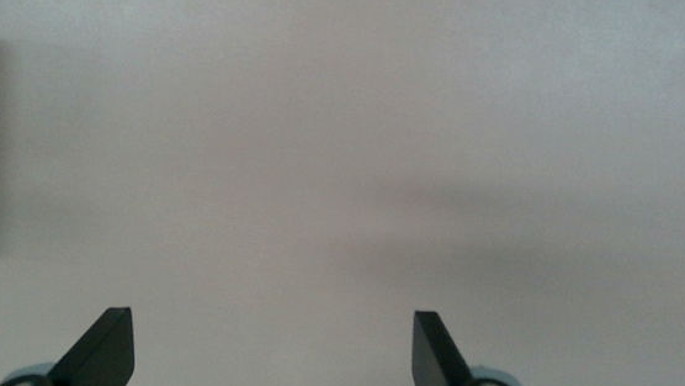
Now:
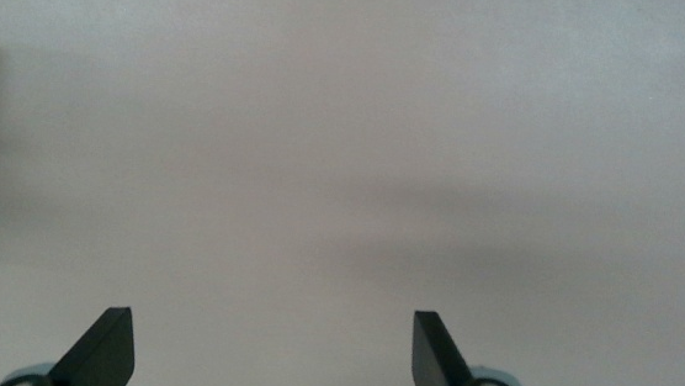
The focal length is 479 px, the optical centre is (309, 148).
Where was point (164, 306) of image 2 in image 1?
[171, 304]
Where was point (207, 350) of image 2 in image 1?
[214, 348]
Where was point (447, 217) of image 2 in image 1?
[455, 216]
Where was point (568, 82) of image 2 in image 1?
[577, 79]
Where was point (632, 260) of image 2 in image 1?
[644, 260]
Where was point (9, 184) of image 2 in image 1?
[19, 182]
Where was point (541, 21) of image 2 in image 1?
[550, 18]
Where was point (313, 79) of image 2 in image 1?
[319, 77]
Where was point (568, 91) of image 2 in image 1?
[577, 89]
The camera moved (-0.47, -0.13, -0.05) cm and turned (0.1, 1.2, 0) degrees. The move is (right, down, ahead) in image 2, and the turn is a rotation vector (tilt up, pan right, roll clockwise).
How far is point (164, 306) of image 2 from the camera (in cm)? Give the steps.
Same point in image 1: (171, 304)
Lens distortion: small
With the camera's turn undone = (171, 304) rotated by (-0.1, -1.2, 0) degrees = (160, 306)
Parallax in x = 160 − 164 = -4 px, too small to triangulate
Depth ≈ 56.8 cm
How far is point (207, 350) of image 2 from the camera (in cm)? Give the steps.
Same point in image 1: (214, 348)
Lens distortion: small
With the camera's turn undone = (214, 348) rotated by (-0.1, -1.2, 0) degrees = (203, 350)
Parallax in x = 203 − 207 = -4 px, too small to triangulate
Depth ≈ 58.0 cm
